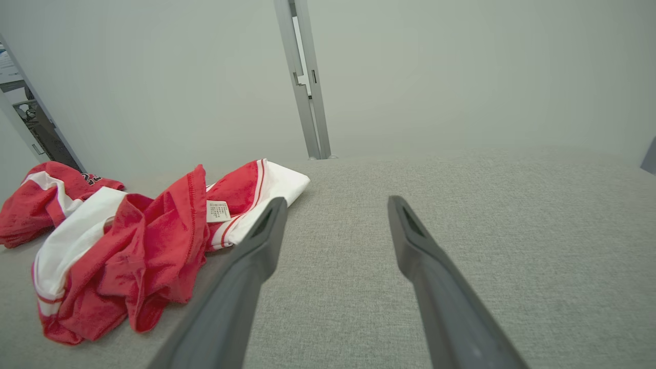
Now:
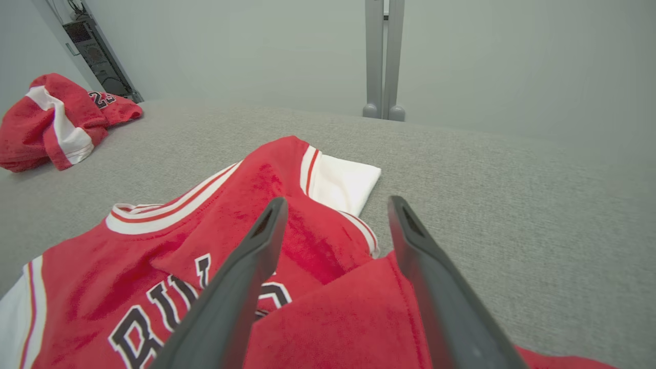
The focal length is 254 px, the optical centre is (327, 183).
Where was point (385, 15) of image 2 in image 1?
[309, 95]
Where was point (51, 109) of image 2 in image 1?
[52, 188]
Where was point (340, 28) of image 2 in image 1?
[278, 108]
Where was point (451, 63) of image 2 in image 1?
[361, 121]
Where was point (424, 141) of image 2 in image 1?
[346, 165]
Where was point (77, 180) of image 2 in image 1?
hidden
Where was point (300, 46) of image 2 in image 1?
[249, 123]
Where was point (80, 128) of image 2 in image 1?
[78, 199]
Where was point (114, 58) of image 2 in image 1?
[71, 155]
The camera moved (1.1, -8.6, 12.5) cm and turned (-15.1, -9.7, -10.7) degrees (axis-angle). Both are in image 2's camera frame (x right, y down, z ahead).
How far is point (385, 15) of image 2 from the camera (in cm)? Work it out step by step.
Match in image 1: (309, 95)
Lens distortion: small
Corrected for the turn = (309, 95) rotated by (15.1, 9.7, 10.7) degrees = (379, 12)
Parallax in x = 379 − 385 = -6 px, too small to triangulate
Depth by eye ≈ 52.2 cm
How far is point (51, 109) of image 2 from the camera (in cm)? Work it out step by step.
Match in image 1: (52, 188)
Lens distortion: too large to triangulate
Depth by eye ≈ 34.2 cm
